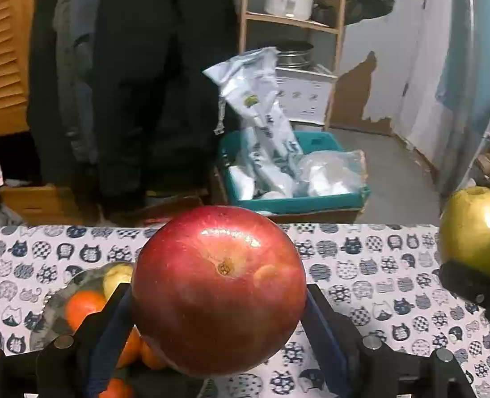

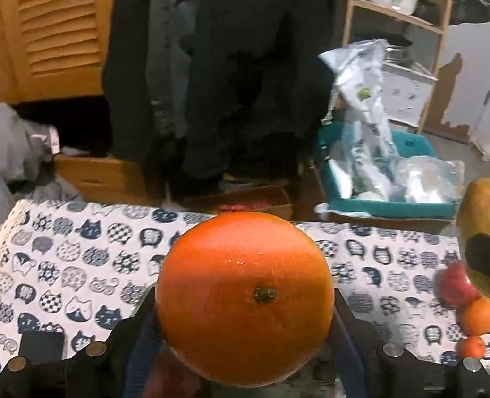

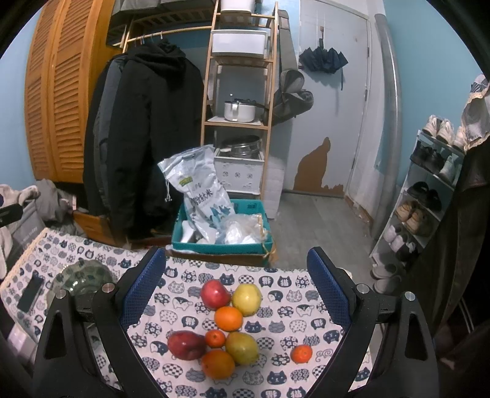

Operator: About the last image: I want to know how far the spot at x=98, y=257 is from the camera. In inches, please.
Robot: 18.3 inches.
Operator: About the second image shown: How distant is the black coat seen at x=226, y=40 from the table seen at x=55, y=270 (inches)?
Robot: 18.1 inches.
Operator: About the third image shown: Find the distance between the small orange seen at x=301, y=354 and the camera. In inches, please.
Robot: 10.6 inches.
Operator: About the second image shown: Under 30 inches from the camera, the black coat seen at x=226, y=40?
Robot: Yes.
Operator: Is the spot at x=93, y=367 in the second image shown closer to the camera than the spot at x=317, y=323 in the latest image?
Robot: Yes.
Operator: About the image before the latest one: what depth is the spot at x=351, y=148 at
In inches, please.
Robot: 23.1 inches.
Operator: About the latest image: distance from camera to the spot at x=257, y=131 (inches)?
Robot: 41.5 inches.
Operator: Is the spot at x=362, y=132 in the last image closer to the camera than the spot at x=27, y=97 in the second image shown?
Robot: No.
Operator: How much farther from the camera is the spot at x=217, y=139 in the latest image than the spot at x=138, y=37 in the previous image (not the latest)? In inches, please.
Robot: 24.1 inches.
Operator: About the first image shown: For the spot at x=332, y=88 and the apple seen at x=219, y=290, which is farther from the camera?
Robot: The spot at x=332, y=88.
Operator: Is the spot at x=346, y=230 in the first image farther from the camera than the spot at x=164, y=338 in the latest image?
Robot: Yes.
